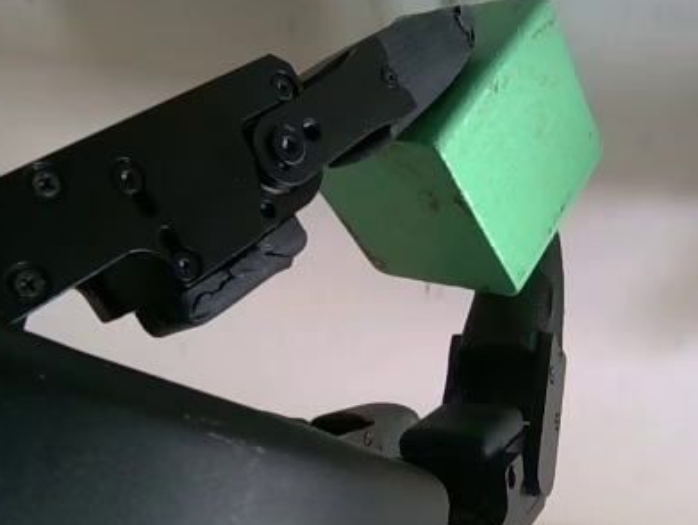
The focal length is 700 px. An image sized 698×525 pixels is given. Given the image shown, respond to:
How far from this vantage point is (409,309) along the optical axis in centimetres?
33.1

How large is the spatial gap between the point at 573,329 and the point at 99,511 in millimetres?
306

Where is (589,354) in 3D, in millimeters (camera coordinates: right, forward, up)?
(125, 356, -48)

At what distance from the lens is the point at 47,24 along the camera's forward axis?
0.207 m

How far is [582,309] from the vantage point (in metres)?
0.318

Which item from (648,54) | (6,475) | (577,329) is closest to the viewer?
(6,475)

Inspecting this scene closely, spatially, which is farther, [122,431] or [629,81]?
[629,81]

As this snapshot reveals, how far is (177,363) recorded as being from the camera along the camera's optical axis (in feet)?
1.358

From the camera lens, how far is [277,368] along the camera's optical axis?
405 millimetres

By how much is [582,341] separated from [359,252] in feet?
0.430

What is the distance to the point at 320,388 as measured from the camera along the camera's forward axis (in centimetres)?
42.6

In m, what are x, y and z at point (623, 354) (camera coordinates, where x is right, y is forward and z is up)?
(0.142, 0.352, -0.047)

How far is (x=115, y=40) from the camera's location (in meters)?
0.209

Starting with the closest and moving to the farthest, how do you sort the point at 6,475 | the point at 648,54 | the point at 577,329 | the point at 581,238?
the point at 6,475 < the point at 648,54 < the point at 581,238 < the point at 577,329

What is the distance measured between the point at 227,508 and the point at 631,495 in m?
0.594

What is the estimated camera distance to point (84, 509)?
57 mm

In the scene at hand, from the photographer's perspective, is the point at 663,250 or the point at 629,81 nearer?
the point at 629,81

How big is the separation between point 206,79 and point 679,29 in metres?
0.135

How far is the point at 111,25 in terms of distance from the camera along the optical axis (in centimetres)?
20.5

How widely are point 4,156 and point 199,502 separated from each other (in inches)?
9.06

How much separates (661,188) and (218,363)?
0.864 ft

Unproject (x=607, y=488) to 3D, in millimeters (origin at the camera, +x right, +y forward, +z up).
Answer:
(215, 560, -187)

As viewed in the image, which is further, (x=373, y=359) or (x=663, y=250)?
(x=373, y=359)
